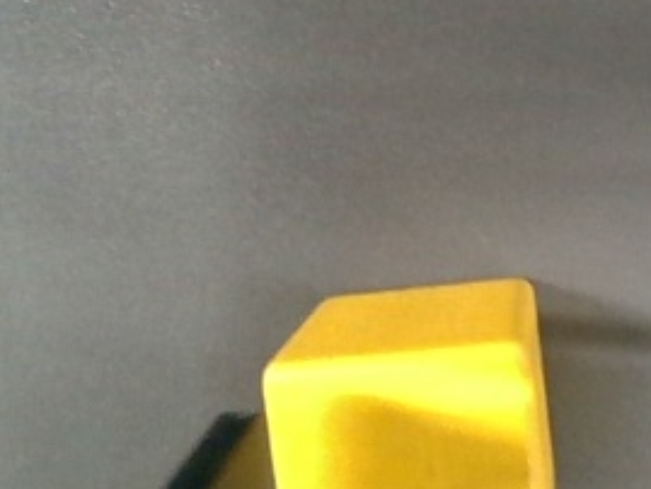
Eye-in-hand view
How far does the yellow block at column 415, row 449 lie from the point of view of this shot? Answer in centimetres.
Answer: 17.7
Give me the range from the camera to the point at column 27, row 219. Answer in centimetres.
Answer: 23.7
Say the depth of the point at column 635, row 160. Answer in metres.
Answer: 0.204
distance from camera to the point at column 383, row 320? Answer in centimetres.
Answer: 19.8
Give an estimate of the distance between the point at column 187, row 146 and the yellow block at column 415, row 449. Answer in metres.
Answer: 0.091
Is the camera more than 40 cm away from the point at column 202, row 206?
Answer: No
